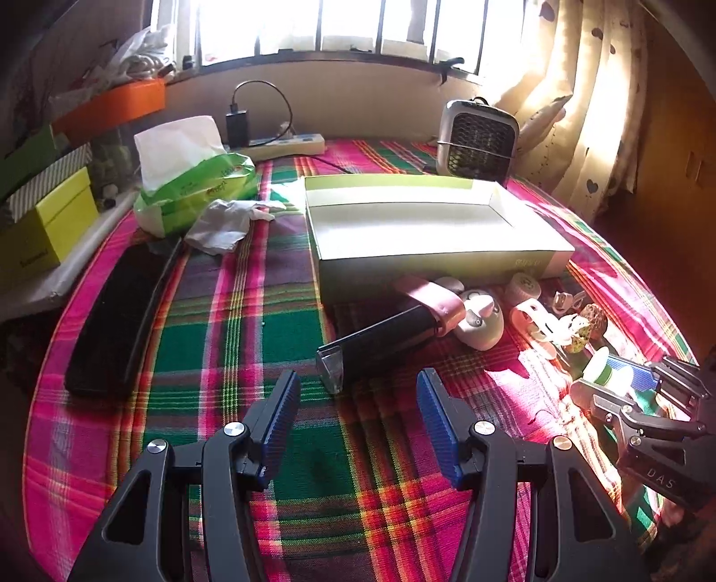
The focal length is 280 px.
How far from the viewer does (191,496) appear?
0.091 m

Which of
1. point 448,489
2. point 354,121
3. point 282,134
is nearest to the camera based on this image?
point 448,489

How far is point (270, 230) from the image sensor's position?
0.801 ft

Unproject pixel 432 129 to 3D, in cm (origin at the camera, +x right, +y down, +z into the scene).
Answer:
(19.4, -45.2, 58.8)

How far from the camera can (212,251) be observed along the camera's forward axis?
21.5 cm

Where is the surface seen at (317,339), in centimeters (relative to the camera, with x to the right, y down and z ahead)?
(-2.4, 2.1, 16.4)

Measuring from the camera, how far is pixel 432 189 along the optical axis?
290mm

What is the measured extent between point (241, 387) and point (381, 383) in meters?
0.077

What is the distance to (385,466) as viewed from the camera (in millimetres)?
114

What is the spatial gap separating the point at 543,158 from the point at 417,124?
0.428 metres

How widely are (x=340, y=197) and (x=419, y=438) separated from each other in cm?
24.1

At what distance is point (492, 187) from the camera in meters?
0.301

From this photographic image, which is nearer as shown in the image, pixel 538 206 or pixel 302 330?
pixel 302 330

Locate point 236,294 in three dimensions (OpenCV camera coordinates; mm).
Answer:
(-87, -7, 185)

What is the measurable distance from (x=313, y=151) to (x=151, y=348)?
41.0 cm

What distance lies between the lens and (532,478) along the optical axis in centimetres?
5.9

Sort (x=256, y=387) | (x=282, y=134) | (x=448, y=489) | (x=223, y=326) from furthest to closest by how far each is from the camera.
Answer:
(x=282, y=134) > (x=223, y=326) > (x=256, y=387) > (x=448, y=489)

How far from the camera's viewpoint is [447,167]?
348 millimetres

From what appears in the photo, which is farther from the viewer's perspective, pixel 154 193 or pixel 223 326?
pixel 154 193

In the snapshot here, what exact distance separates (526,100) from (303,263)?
2.383 ft

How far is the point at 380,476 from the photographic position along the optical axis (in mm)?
110

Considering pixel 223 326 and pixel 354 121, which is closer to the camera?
pixel 223 326

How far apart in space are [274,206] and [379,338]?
0.169 meters
